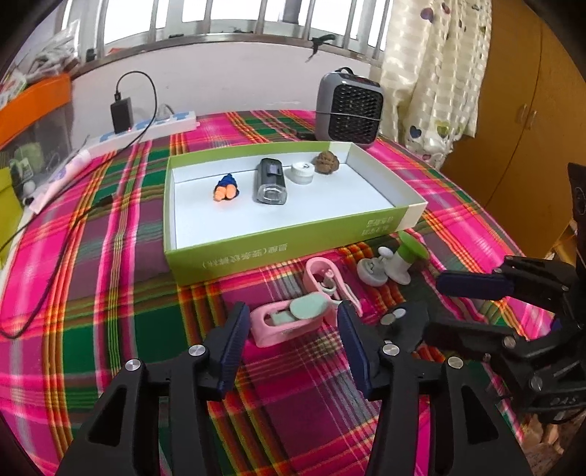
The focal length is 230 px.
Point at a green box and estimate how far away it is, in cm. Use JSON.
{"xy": [278, 253], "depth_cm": 15.9}
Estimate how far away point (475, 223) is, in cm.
26.9
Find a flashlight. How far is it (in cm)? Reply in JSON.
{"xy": [270, 181], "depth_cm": 20.9}
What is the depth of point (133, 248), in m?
0.160
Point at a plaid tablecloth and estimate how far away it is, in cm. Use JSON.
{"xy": [121, 278], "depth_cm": 13.9}
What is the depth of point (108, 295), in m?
0.127
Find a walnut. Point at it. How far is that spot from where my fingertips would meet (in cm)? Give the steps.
Where the fingertips would meet: pixel (292, 307), depth ≈ 13.1 cm
Walnut: pixel (325, 160), depth ≈ 25.7 cm
Ahead = object depth - fingertip depth = 25.7 - 13.1 = 12.6 cm
Right of the fingertips ≈ 4.0 cm
Down from the fingertips ≈ -14.1 cm
Straight-line distance = √(ahead² + right² + down²) = √(12.6² + 4.0² + (-14.1)²) = 19.3 cm
